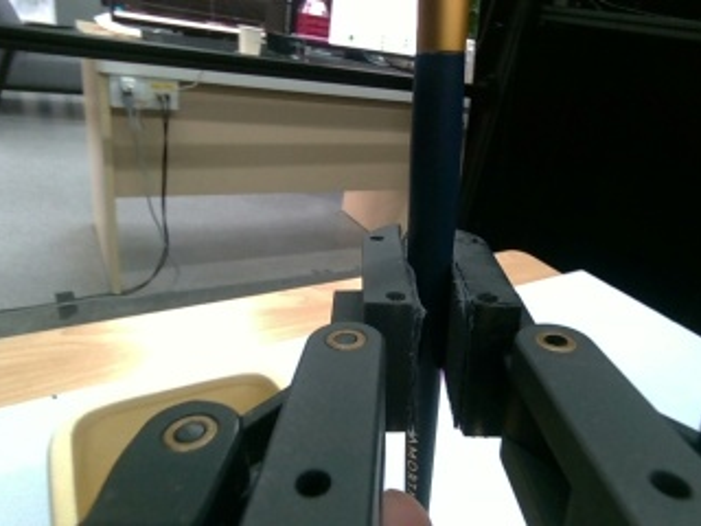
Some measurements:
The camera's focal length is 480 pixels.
What is the distance between the camera and the wooden desk at pixel 237,121?
(A) 5.02 metres
(B) 2.74 metres
(C) 1.49 metres
(D) 9.20 metres
-> C
Given the stick at pixel 437,165 and point 634,303, return the one closer to the camera.
(A) point 634,303
(B) the stick at pixel 437,165
-> B
Can you estimate how far the wooden desk at pixel 237,121 is from point 426,294?
(A) 1.51 metres
(B) 2.81 metres
(C) 0.82 metres
(D) 5.20 metres
-> A
What's the z-distance of point 274,204 from the camera?
(A) 0.88 metres
(B) 1.46 metres
(C) 2.41 metres
(D) 0.53 metres
-> C
Which is at a greater distance from the camera, point 329,99 or point 426,141?
(A) point 426,141
(B) point 329,99
-> B
Can you tell how far point 33,248 is from the camera?
(A) 1.80 metres
(B) 2.71 metres
-> A
Is it point 5,86 or point 426,294 that's farther from the camera?
(A) point 426,294
(B) point 5,86
-> B
